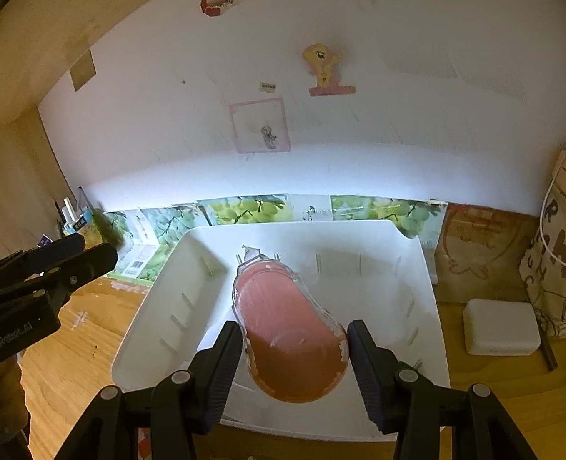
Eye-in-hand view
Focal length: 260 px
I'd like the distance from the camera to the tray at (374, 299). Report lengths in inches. It's roughly 13.2 in from the lens.
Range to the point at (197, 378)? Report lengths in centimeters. The point at (197, 378) sits about 7.1 cm away.
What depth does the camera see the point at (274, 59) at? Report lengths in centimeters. 25.8 cm from the camera.
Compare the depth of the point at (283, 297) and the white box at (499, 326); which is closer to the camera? The closer one is the point at (283, 297).
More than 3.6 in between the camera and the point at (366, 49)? Yes
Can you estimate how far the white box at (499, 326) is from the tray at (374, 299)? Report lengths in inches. Close to 7.4 in.
